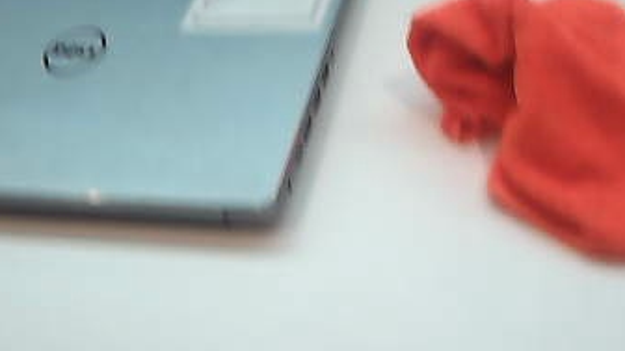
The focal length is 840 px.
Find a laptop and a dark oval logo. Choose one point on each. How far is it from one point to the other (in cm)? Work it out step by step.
Laptop: pixel (125, 80), depth ≈ 49.3 cm
Dark oval logo: pixel (79, 45), depth ≈ 52.6 cm
Gap in the image plane ≈ 4.5 cm
Depth gap = 52.6 − 49.3 = 3.3 cm
Total distance = √(gap in the image plane² + depth gap²) = √(4.5² + 3.3²) = 5.6 cm
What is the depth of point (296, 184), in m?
0.437
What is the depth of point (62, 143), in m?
0.466
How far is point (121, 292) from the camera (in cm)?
41.3
